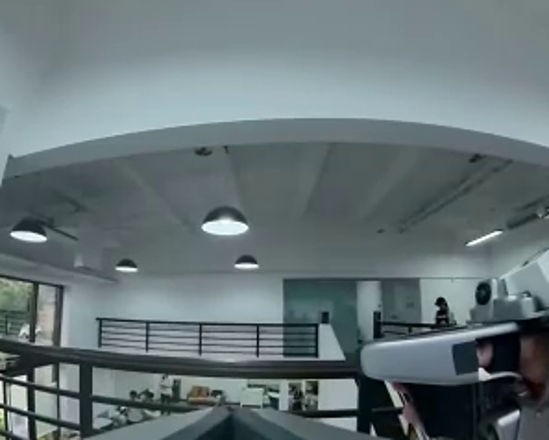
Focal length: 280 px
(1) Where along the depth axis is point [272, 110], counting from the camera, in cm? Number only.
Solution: 145.1
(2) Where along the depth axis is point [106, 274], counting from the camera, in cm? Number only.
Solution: 623.9
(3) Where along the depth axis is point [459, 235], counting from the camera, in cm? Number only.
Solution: 758.2
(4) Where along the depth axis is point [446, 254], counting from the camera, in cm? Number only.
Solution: 736.9
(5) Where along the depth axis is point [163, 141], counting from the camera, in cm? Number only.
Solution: 149.4
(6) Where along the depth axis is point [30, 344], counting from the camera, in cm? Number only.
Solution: 108.8
